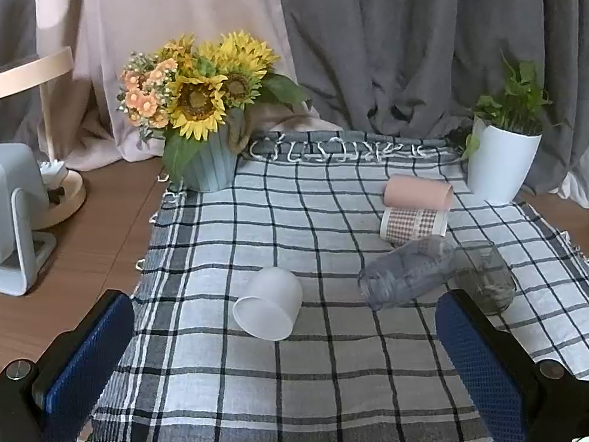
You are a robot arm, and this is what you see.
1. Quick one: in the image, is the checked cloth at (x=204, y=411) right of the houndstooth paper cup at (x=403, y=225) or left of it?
Left
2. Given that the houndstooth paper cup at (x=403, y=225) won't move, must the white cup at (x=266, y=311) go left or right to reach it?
Right
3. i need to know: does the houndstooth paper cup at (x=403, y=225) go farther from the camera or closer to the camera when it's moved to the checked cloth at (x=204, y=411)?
Closer
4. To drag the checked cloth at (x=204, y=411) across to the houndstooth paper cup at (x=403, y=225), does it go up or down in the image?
Up
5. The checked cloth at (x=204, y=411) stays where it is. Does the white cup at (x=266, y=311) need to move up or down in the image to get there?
Down
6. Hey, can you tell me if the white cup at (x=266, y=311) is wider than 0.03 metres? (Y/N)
Y
